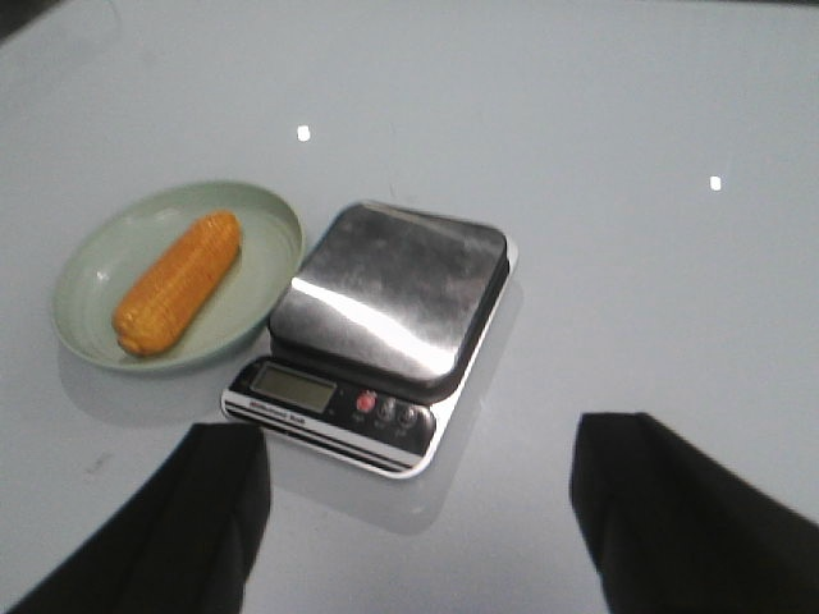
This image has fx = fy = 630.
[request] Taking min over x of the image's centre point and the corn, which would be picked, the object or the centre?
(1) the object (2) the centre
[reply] 1
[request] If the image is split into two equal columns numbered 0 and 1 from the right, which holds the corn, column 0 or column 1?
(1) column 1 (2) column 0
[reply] 1
